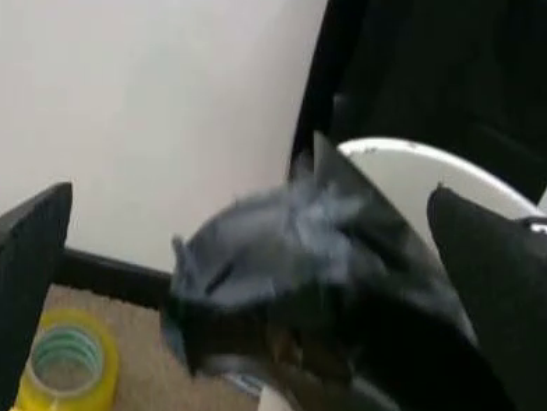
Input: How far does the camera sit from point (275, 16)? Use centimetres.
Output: The camera is 53.0 centimetres from point (275, 16).
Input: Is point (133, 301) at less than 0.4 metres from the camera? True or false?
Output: false
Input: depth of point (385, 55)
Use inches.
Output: It's about 20.1 inches away.
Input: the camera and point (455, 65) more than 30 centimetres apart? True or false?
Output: true
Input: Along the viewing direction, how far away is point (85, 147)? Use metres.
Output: Roughly 0.555 metres.
